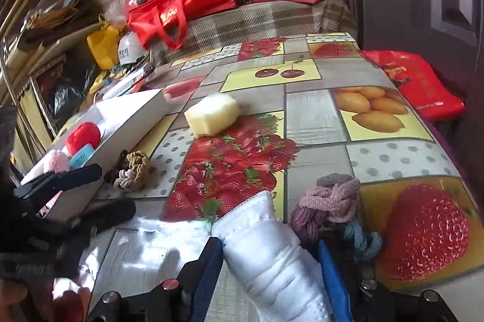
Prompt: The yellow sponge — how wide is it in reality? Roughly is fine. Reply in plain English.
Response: Looks like 0.06 m.

